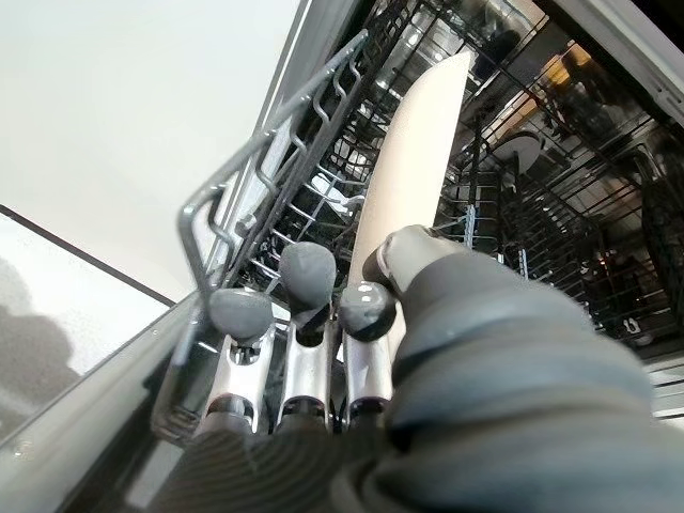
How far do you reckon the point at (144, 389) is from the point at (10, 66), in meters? 0.353 m
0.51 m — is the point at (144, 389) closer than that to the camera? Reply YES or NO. YES
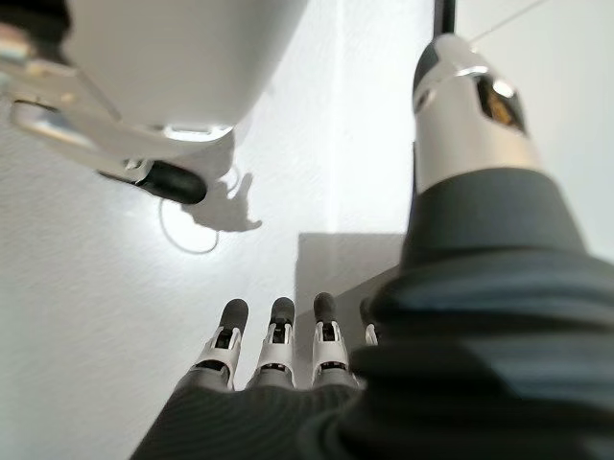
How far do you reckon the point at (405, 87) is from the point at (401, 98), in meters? 0.024 m
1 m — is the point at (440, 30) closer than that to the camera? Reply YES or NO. YES
